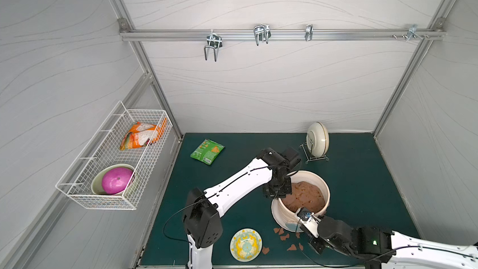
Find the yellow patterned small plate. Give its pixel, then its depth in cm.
(246, 243), 83.2 cm
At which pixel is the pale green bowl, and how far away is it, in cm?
(97, 187), 58.4 cm
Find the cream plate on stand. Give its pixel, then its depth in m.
(317, 138), 0.990 m
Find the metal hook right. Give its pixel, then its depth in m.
(412, 31), 0.783 m
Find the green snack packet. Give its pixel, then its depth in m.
(207, 152), 1.114 m
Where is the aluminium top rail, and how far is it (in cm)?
(201, 36), 79.6 cm
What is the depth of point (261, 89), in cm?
104.4
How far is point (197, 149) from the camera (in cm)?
112.9
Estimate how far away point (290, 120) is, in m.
1.229
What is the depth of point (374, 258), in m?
0.488
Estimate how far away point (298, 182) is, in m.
0.907
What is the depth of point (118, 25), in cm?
77.6
